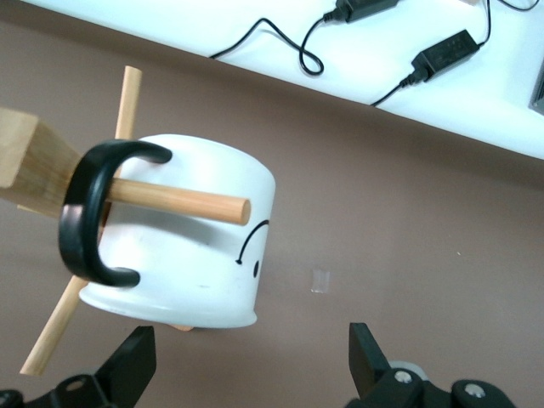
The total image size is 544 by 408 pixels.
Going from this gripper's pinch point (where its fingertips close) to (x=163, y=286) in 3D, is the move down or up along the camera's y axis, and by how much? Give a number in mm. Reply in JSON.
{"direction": "up", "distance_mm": 27}

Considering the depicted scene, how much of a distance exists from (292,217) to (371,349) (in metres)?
0.339

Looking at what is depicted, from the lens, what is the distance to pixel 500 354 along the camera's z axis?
1.506 ft

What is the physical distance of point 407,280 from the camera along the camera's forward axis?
46.3 centimetres

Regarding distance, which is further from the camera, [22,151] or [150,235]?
[150,235]

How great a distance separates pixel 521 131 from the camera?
564 millimetres

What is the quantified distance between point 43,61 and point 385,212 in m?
0.532

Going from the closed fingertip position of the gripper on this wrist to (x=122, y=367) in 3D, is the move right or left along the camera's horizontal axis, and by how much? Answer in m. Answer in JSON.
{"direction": "left", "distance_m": 0.045}

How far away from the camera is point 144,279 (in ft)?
0.477

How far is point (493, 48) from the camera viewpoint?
1.953 ft

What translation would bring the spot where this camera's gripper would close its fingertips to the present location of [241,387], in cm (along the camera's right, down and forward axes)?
(-3.0, 15.9, 23.8)

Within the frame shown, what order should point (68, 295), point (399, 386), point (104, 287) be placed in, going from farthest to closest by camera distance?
1. point (68, 295)
2. point (104, 287)
3. point (399, 386)

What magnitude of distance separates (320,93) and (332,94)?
0.025 meters

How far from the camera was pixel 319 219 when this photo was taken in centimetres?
46.4

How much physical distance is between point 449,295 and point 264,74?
42.9cm

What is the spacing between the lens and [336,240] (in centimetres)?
46.1

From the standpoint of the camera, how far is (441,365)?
443 millimetres

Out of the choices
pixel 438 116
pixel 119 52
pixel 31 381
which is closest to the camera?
pixel 31 381

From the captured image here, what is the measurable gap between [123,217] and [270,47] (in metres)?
0.463

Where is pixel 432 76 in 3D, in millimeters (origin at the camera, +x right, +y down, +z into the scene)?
(261, -218, 542)

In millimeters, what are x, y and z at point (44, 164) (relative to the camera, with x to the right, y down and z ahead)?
(-81, -15, 115)

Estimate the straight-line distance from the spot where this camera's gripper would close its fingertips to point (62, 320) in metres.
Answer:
0.110

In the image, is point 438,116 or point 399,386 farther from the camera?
point 438,116

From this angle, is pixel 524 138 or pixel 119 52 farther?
pixel 524 138

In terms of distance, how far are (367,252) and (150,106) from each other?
371 mm

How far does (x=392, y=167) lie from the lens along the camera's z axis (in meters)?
0.499

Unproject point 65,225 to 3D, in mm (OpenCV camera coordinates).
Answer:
(-75, 6, 117)
